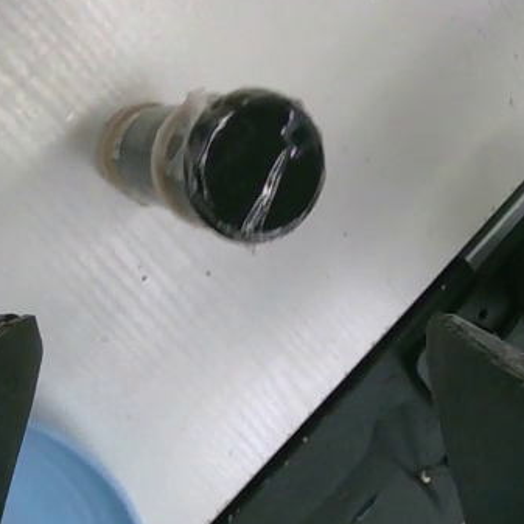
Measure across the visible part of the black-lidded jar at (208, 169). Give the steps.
Physical span ≈ 3.6 cm
Endpoints: (189, 219), (241, 89)
Span in the image = √((241 - 189)² + (219 - 89)²) = 140 px
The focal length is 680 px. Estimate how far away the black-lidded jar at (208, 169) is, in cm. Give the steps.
Distance from the camera = focal length · physical span / span in the image = 680 · 3.6 / 140 = 17.5 cm
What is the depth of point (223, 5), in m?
0.27
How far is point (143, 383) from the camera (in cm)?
29.0
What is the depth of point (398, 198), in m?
0.33
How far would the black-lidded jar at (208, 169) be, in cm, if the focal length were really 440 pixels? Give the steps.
Distance from the camera = focal length · physical span / span in the image = 440 · 3.6 / 140 = 11.3 cm
